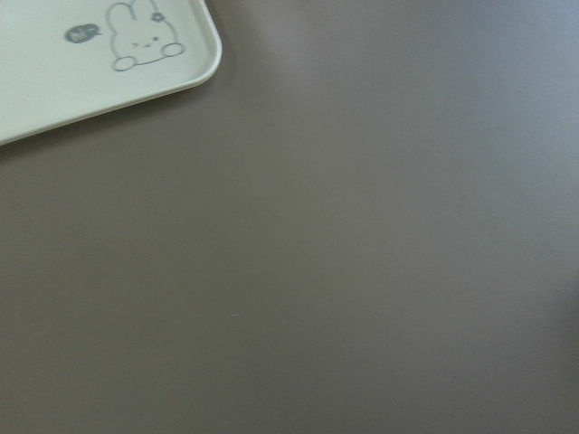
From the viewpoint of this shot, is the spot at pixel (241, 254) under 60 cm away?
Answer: Yes.
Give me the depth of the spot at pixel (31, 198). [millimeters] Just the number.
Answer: 318
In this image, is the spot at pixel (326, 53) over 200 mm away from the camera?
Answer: Yes.
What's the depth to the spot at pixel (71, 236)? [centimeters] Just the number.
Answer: 31.5
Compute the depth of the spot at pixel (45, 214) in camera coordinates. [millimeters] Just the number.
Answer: 316
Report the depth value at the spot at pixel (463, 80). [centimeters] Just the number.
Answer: 36.8
